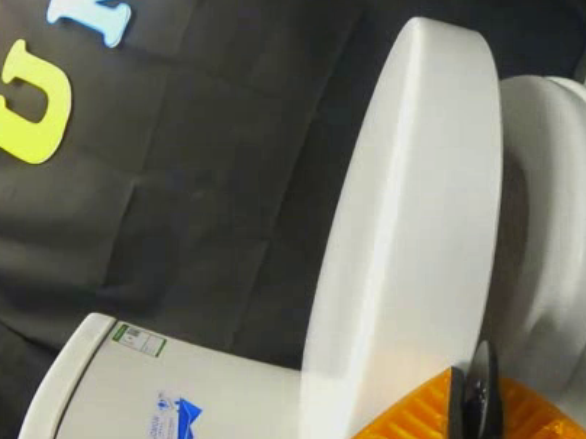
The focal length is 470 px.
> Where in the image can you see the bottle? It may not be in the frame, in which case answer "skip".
skip
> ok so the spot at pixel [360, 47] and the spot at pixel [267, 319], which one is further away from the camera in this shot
The spot at pixel [267, 319]
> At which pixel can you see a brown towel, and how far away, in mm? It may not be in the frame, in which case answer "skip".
skip
